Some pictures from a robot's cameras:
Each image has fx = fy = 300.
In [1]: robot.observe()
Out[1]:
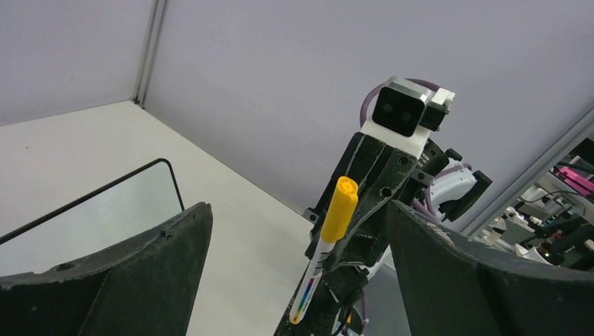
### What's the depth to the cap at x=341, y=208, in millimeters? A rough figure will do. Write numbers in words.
one hundred sixty-three millimetres

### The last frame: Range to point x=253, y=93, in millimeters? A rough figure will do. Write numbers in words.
eight hundred thirty-nine millimetres

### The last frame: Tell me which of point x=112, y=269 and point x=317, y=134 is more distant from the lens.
point x=317, y=134

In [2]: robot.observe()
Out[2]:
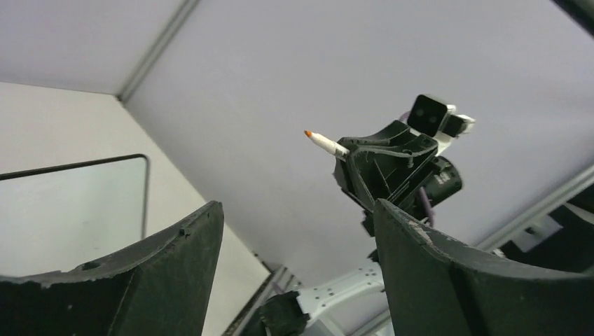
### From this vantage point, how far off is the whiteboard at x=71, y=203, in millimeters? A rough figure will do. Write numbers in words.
three hundred seventy-two millimetres

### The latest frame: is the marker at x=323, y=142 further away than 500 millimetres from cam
no

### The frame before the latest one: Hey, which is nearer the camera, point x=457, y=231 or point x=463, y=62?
point x=463, y=62

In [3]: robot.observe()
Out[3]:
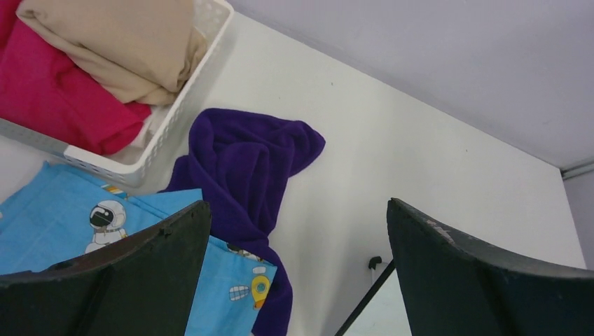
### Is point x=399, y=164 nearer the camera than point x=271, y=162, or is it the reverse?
point x=271, y=162

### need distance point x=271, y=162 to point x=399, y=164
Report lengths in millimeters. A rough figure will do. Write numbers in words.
two hundred fifty-six millimetres

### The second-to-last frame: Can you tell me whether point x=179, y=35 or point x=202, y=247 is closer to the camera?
point x=202, y=247

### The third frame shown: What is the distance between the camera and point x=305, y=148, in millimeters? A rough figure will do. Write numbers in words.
four hundred seventy-one millimetres

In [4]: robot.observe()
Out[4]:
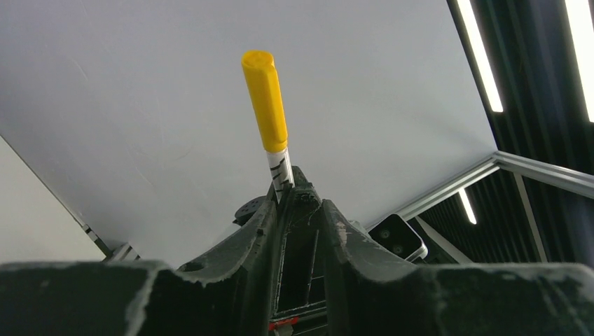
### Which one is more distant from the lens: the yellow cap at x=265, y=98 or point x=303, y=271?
point x=303, y=271

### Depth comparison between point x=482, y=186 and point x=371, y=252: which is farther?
point x=482, y=186

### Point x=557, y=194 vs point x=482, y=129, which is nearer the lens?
point x=482, y=129

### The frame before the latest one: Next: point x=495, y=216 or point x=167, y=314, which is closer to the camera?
point x=167, y=314

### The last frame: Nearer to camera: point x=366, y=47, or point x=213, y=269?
point x=213, y=269

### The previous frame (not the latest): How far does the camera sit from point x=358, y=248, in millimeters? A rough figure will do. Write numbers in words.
four hundred fifty-six millimetres

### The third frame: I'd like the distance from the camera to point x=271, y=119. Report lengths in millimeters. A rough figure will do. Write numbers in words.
four hundred seventy-one millimetres

